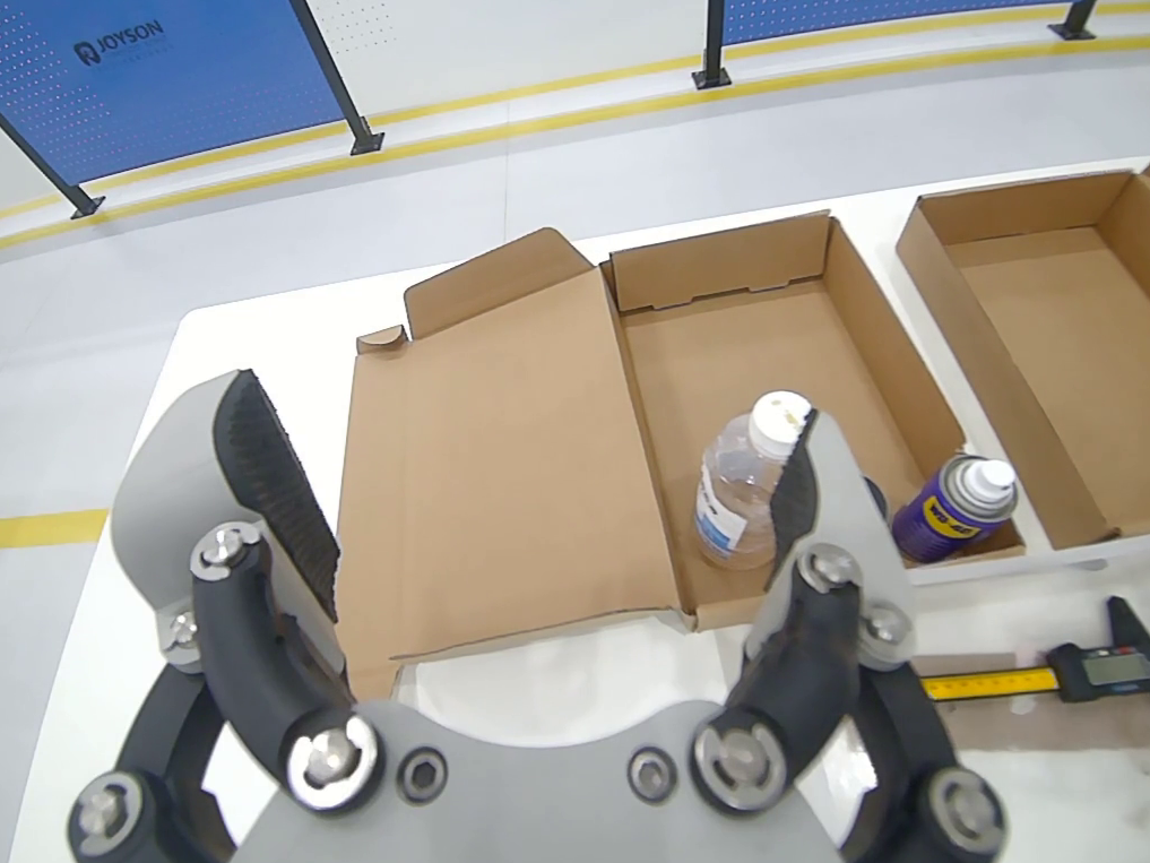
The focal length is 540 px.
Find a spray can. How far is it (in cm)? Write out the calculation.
Position in the image: (953, 509)
Opposite edges: (928, 481), (985, 538)
Size in the image = sqrt((985 - 928)^2 + (538 - 481)^2) = 81 px
Real size ≈ 4.6 cm
Distance = focal length * real size / size in the image = 540 * 4.6 / 81 = 30.7 cm
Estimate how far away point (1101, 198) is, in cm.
48.0
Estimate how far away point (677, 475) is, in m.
0.45
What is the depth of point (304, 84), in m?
2.16
